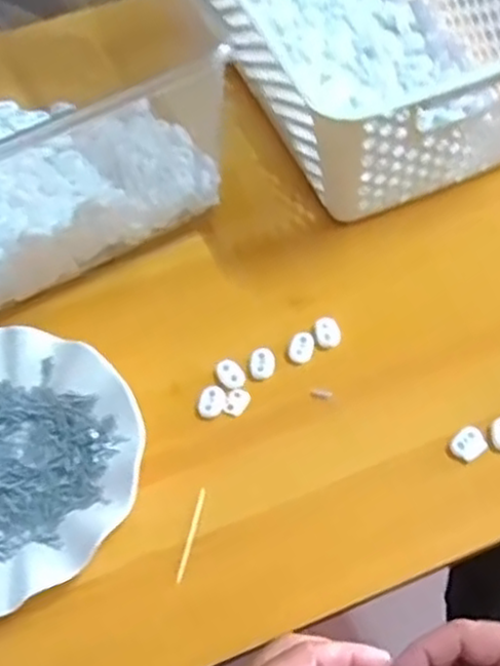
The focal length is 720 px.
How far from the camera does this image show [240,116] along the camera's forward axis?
0.62 m

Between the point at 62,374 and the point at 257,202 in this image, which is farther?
the point at 257,202

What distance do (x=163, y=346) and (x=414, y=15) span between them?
34.9cm

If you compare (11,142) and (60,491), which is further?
(11,142)

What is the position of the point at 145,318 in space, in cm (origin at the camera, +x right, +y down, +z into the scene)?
(-7.2, -0.7, 52.5)

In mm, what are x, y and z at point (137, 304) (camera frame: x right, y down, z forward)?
(-78, -18, 533)

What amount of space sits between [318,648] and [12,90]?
0.54 meters

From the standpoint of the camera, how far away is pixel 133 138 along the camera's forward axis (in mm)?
587

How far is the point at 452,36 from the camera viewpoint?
61.0cm

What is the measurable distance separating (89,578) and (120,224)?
0.778ft

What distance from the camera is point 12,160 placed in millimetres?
598

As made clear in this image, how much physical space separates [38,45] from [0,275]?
0.918ft

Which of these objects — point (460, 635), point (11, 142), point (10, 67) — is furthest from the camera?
point (10, 67)

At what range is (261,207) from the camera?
0.57m

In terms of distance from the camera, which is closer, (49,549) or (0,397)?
(49,549)

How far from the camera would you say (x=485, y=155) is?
1.776ft

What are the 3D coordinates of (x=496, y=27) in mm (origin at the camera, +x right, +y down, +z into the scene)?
(197, -238, 594)

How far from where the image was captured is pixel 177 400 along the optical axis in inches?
19.00

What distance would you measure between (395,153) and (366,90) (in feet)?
0.34

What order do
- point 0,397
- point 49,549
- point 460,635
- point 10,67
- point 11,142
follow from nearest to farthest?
point 460,635
point 49,549
point 0,397
point 11,142
point 10,67

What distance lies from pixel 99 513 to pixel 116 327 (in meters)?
0.14

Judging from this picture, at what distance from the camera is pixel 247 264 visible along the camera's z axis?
0.55 meters

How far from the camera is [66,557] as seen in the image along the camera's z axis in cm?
41.7
